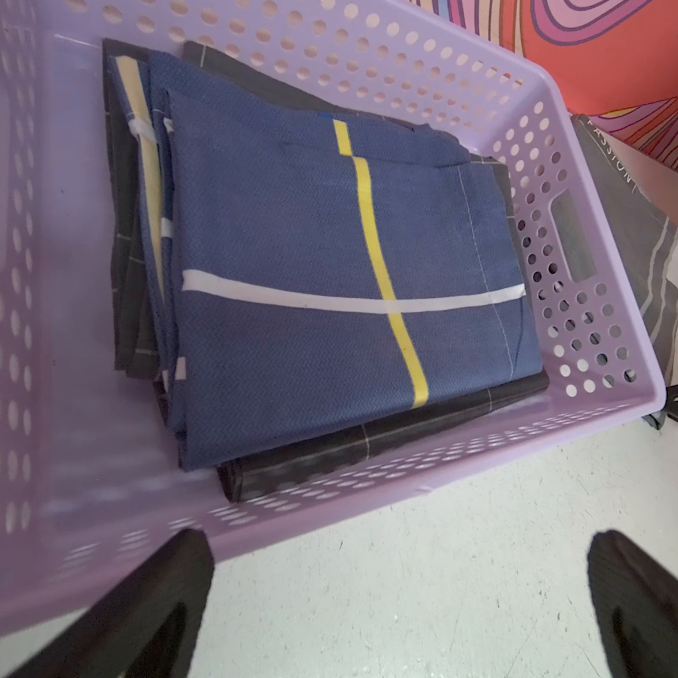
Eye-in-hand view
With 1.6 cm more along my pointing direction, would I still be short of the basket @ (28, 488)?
Yes

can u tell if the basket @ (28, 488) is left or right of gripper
left

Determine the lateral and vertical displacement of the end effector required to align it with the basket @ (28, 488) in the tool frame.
Left 12.9 cm and down 2.2 cm

